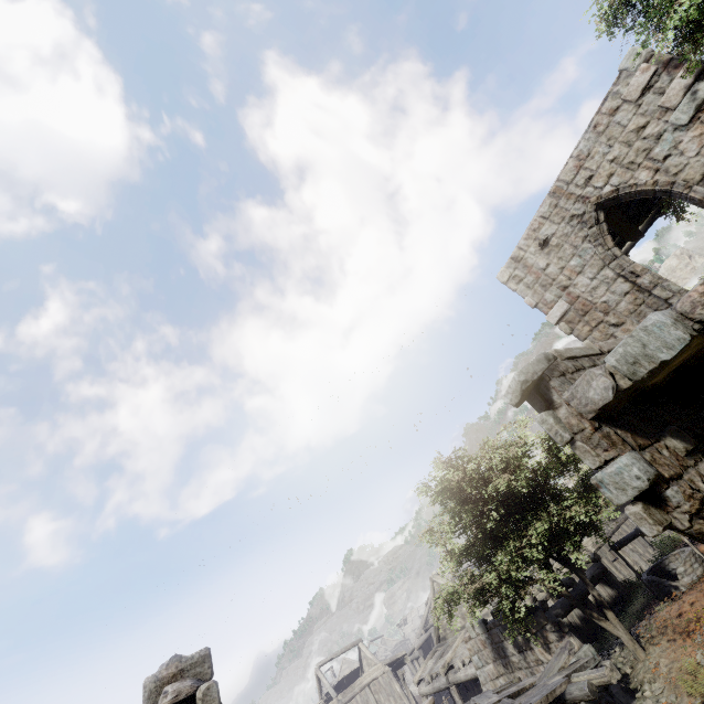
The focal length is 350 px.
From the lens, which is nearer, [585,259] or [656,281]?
[656,281]

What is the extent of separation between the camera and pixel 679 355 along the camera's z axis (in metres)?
3.84

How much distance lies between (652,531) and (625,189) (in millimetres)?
8139

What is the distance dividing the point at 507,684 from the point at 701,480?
10226 millimetres

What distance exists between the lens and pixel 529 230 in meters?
10.5

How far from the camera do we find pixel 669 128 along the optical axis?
302 inches

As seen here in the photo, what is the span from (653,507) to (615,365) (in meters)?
1.61

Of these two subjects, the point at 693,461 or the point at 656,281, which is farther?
the point at 656,281

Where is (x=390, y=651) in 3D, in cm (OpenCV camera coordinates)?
(779, 6037, 7120)

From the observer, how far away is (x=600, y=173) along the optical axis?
8832mm

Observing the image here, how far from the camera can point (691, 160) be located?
7443 mm

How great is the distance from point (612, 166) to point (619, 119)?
3.31ft

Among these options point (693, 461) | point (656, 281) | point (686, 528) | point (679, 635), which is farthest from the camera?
point (679, 635)

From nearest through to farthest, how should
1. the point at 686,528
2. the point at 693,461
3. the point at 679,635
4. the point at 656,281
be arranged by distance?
the point at 686,528 < the point at 693,461 < the point at 656,281 < the point at 679,635

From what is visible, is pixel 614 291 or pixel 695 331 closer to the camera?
pixel 695 331

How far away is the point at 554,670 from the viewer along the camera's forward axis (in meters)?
8.68

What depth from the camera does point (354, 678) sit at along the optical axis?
37262mm

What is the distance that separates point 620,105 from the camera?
8.32 metres

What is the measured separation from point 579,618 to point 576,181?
801 inches

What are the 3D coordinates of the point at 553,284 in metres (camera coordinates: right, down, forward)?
(5.81, -1.96, 10.15)

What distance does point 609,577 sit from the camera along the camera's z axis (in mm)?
17264

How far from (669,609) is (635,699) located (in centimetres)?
274

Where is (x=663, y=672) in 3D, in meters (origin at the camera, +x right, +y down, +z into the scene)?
(8.05, 8.26, 9.09)
